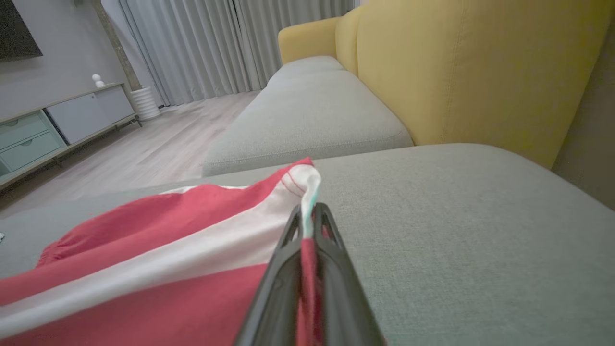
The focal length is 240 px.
the light wood floor seen at (158, 144) distance from the yellow back cushion seen at (480, 72): 7.3 ft
depth reading for the light wood floor seen at (158, 144): 6.5 ft
farthest of the yellow back cushion seen at (480, 72) and the low cupboard seen at (47, 125): the low cupboard
which nearer the spot at (110, 21) or the spot at (458, 174): the spot at (458, 174)
lens-to-spot at (489, 218) distance: 0.8 ft
the spot at (304, 113) distance from lens: 2.3 ft
